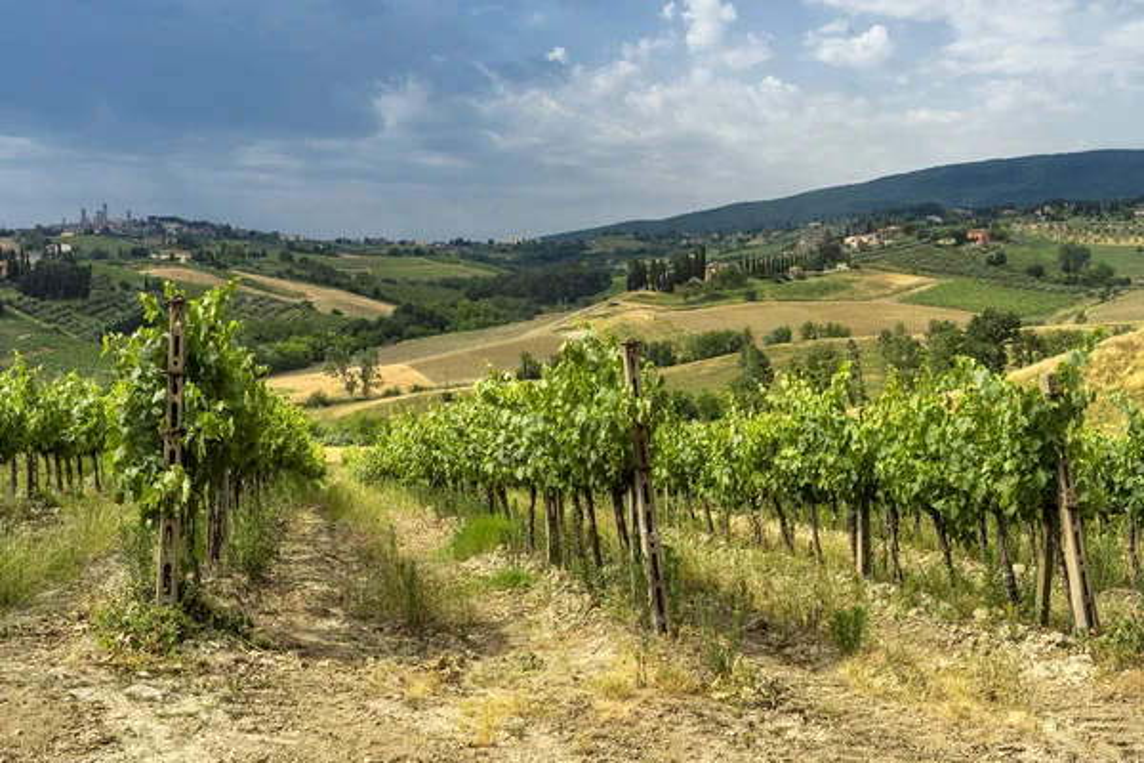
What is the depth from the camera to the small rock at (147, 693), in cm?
625.0
